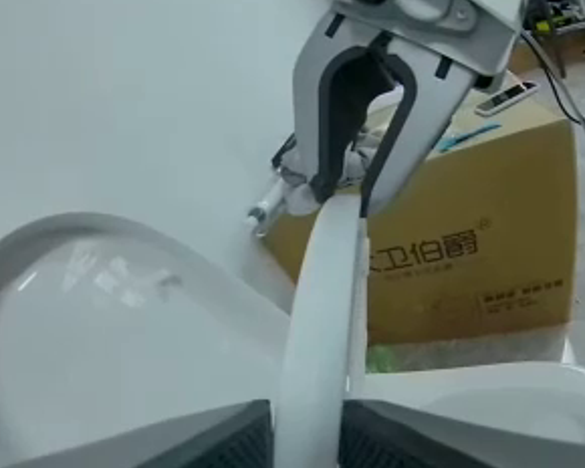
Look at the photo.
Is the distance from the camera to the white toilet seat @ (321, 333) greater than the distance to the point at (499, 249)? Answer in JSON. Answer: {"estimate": false}
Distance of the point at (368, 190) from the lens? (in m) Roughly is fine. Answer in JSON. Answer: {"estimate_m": 0.17}
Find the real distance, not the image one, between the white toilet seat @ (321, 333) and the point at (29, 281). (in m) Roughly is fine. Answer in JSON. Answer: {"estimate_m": 0.33}
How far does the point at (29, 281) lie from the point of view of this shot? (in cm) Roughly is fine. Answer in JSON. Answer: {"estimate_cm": 26}
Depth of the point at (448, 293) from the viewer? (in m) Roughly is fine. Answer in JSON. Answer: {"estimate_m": 0.78}
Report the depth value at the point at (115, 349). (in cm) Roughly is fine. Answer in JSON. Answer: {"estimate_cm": 30}
